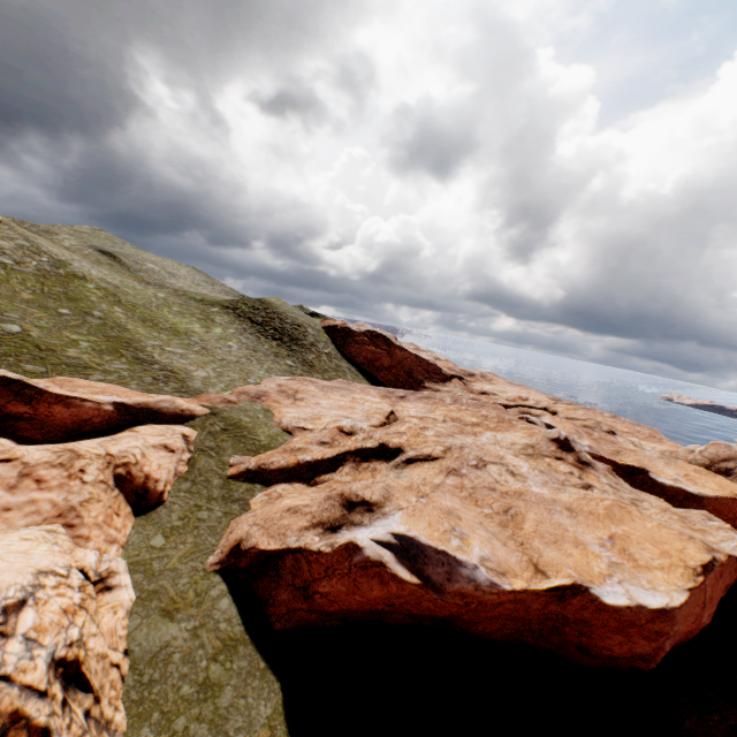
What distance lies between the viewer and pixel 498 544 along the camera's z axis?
68.8 ft

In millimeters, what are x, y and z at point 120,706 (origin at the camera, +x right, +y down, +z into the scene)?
(-8560, 11658, 12711)

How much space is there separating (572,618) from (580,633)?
1.44 m

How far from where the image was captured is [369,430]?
30.9 metres

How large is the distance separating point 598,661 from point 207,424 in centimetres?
2922

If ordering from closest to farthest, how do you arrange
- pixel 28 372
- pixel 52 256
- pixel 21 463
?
1. pixel 21 463
2. pixel 28 372
3. pixel 52 256

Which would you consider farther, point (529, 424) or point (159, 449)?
point (529, 424)

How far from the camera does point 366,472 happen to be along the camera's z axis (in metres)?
27.2

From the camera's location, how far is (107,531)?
17.5 metres

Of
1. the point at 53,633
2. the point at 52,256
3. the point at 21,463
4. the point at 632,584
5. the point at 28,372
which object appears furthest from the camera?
the point at 52,256

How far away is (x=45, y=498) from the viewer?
16531 mm

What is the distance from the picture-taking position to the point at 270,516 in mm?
20578

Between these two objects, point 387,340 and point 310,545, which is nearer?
point 310,545

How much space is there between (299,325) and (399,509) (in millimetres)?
41529

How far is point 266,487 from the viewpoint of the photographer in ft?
82.2

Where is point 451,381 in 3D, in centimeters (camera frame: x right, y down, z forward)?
(1555, 247, 6862)

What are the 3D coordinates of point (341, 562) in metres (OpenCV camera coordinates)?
(-1.21, 8.66, 16.44)

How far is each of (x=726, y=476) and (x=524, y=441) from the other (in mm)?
40124

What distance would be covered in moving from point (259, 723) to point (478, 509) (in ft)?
52.2

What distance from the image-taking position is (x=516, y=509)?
2492cm

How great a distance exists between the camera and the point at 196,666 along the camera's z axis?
14.8 metres

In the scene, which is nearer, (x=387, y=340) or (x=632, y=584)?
(x=632, y=584)

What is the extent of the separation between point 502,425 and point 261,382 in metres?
29.1
